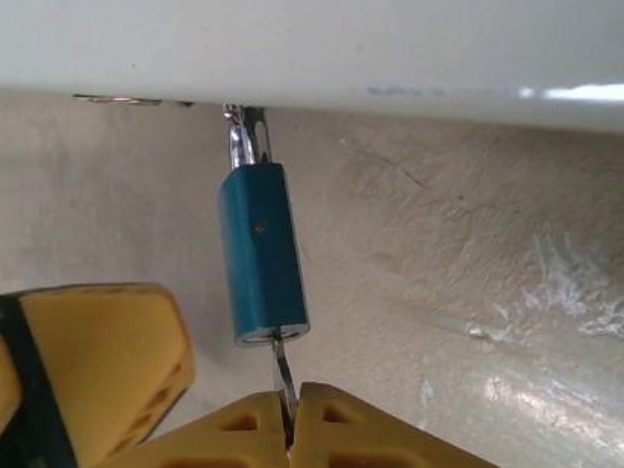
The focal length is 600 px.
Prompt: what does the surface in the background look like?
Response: It's a rough, scuffed beige-grey surface with some whitish scratches.

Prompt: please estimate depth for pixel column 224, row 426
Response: 80 mm

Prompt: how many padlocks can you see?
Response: There is one padlock.

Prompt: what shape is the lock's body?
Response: It's a roughly rectangular block with rounded edges.

